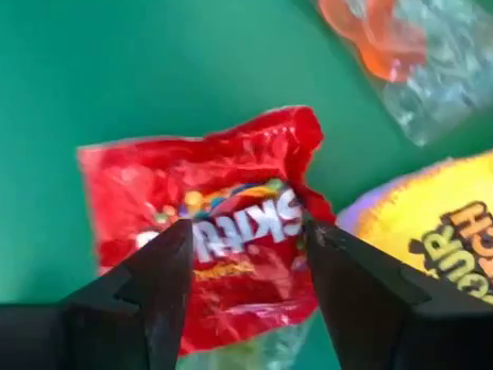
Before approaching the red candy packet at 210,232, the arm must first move 1.3 cm to the left and 0.2 cm up.
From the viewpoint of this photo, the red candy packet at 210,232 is 10.8 cm away.
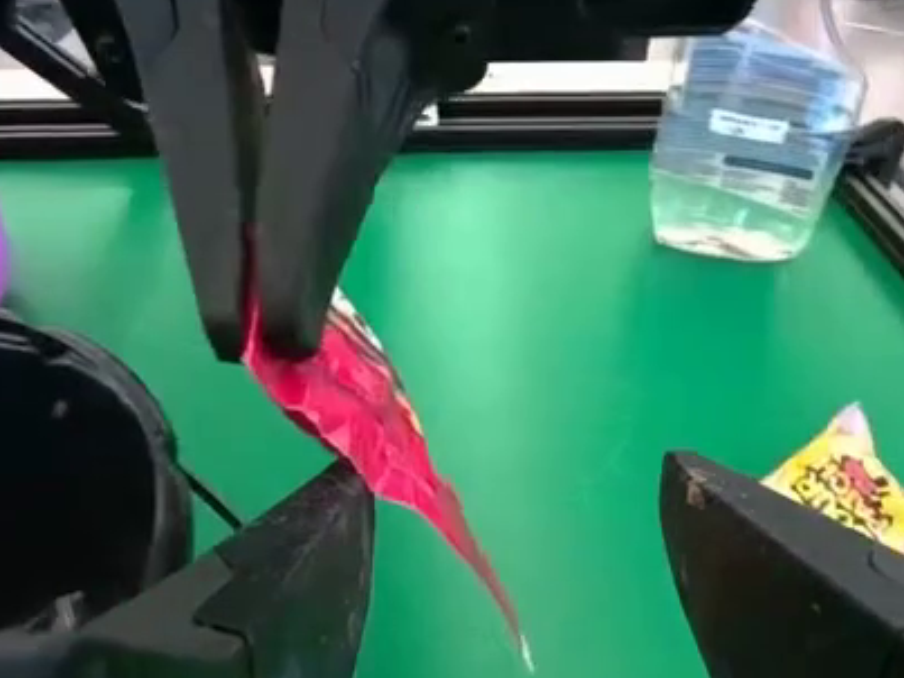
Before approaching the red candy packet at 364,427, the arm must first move 2.2 cm to the left and 1.1 cm up.
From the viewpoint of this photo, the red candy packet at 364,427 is 10.5 cm away.
